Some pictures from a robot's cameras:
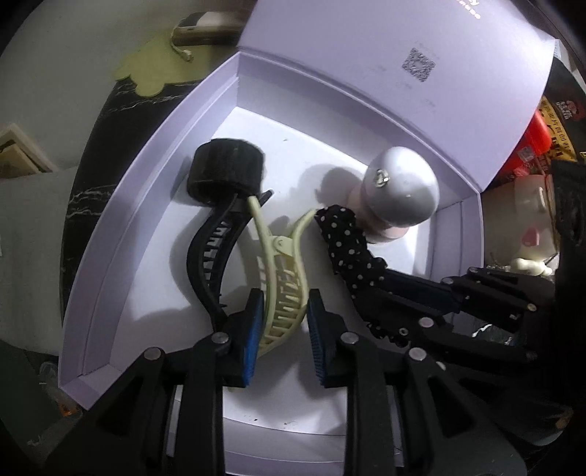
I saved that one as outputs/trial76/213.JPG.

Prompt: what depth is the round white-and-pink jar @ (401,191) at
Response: It's about 110 millimeters away.

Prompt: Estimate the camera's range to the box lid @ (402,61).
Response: Close to 98 millimeters.

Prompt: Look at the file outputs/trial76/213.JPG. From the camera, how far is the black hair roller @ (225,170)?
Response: Its depth is about 108 millimeters.

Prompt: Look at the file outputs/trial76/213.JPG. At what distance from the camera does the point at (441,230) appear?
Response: About 175 millimeters.

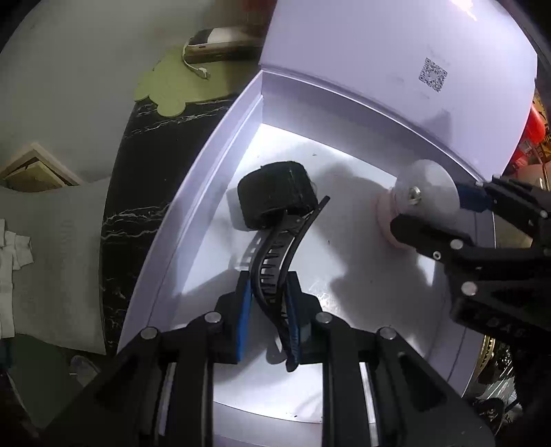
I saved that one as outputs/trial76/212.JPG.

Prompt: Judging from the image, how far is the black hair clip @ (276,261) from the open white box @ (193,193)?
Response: Roughly 59 millimeters in a straight line.

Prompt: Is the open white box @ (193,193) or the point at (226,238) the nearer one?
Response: The closer one is the open white box @ (193,193).

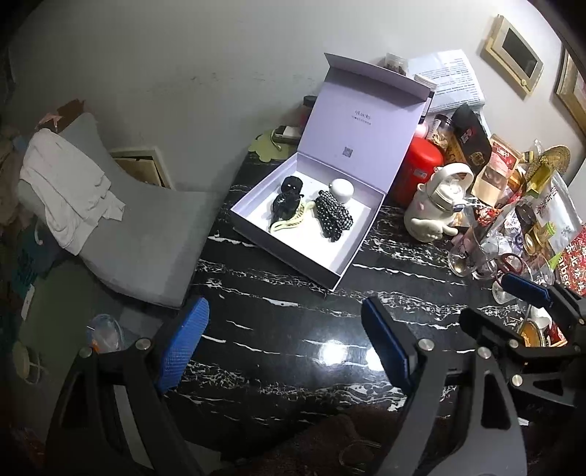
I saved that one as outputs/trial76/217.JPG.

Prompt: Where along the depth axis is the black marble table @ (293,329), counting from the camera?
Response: Roughly 337 millimeters.

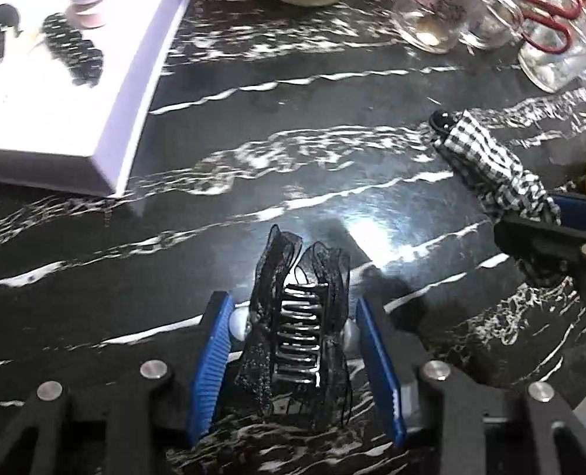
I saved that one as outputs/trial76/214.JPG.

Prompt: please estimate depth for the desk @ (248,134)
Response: Its depth is about 251 millimeters.

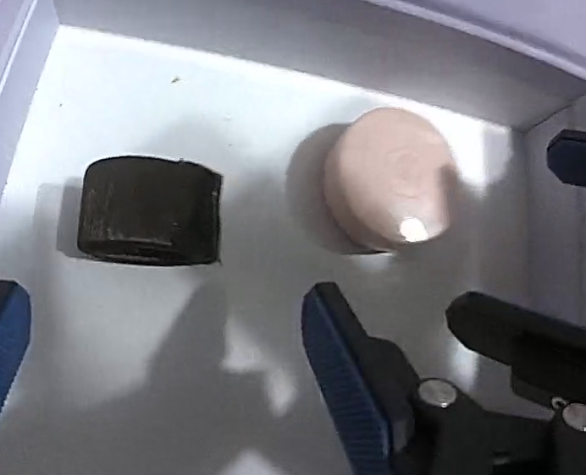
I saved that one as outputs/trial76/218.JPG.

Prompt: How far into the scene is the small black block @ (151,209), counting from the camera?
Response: Close to 128 millimeters.

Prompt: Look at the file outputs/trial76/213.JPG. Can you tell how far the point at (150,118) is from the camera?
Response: 148 millimeters or so.

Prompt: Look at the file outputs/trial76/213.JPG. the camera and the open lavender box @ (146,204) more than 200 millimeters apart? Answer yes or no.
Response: No

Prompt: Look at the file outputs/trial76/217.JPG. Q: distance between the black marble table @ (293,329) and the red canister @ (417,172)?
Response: I get 398 millimeters.

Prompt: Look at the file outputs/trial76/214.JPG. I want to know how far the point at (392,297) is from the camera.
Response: Somewhere near 237 millimeters.

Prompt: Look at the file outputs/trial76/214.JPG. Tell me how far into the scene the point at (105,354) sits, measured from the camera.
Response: Looks like 199 millimeters.

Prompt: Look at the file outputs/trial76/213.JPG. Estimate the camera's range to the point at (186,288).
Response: Close to 124 millimeters.

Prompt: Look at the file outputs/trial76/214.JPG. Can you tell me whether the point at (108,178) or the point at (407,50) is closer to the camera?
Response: It's the point at (108,178).

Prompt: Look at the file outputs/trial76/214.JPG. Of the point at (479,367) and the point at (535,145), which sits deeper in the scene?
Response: The point at (535,145), I'd say.

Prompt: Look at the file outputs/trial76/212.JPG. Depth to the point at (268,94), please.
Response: It's roughly 137 millimeters from the lens.

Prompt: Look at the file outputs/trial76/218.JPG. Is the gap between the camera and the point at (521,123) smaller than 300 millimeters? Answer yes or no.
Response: Yes

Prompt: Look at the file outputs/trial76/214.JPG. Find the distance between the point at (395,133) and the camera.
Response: The point at (395,133) sits about 270 millimeters away.

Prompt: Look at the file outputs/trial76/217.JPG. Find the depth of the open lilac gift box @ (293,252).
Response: Depth: 362 millimeters.

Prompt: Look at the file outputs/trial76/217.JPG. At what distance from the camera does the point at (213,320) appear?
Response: 338 millimeters or so.

